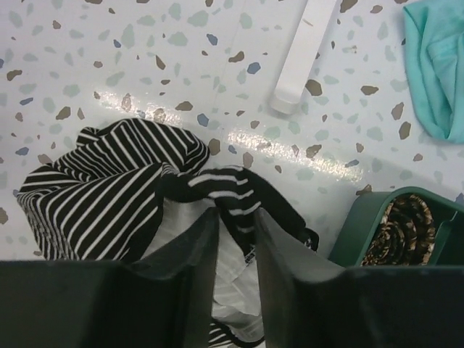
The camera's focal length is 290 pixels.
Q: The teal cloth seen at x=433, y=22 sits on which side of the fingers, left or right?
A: Should be right.
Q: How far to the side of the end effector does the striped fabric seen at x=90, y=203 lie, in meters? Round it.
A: For the striped fabric seen at x=90, y=203: 0.11 m left.
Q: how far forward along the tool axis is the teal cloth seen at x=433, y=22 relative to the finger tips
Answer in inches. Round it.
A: About 9 in along the axis.
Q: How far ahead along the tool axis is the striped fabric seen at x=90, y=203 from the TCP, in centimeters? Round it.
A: Looks like 4 cm.
